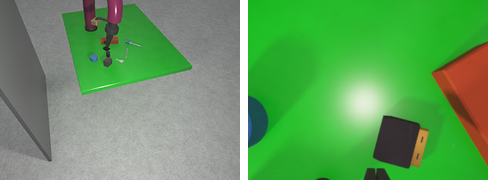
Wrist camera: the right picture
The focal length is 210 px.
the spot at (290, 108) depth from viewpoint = 17.0 centimetres
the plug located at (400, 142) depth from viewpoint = 15.9 centimetres
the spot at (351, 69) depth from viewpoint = 16.8 centimetres
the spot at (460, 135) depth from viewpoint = 16.7 centimetres
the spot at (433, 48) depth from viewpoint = 16.6 centimetres
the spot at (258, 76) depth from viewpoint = 17.0 centimetres
